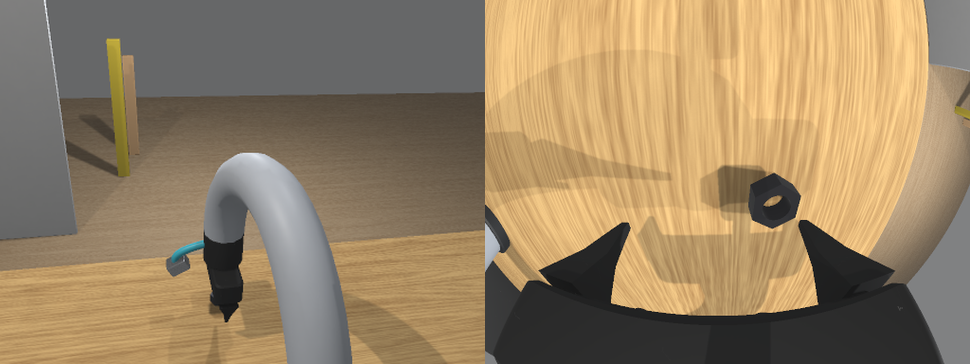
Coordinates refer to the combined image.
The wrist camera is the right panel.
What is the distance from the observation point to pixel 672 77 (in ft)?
0.318

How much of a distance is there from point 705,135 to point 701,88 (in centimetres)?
2.9

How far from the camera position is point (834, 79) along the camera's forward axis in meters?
0.102

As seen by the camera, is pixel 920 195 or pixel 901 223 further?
pixel 901 223

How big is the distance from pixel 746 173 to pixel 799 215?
0.063m

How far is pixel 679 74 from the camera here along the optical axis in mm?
96

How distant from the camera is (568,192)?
0.412ft

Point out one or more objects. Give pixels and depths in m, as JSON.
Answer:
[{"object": "nut", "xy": [777, 209], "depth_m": 0.139}]

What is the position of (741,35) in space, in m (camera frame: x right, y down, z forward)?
(0.008, -0.083, 0.088)

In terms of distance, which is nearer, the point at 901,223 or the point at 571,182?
the point at 571,182

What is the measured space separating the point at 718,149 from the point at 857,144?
0.108 meters

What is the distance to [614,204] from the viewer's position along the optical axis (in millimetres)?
134

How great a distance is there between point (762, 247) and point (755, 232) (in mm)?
22

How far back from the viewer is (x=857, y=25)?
81mm

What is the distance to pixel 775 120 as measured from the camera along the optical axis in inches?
4.49

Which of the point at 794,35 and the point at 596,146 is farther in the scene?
the point at 596,146

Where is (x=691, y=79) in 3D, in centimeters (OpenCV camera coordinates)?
(-2.1, -5.9, 9.8)

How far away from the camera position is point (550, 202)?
12.8 cm
